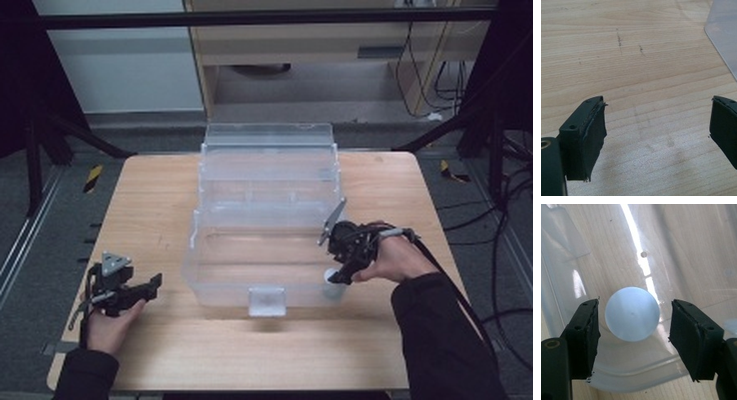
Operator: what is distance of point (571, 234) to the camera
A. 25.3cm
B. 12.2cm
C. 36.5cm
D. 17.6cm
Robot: D
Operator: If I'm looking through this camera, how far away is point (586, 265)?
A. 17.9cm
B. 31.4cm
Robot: A
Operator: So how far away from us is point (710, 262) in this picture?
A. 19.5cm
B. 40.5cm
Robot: A
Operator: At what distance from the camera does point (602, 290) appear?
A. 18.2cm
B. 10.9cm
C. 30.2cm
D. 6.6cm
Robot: A
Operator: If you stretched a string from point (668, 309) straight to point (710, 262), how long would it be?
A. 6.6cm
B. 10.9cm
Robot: A
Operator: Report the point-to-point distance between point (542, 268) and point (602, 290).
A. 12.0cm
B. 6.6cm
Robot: B
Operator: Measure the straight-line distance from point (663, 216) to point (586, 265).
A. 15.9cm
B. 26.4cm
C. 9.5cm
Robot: C
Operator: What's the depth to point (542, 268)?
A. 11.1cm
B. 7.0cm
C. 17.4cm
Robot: C
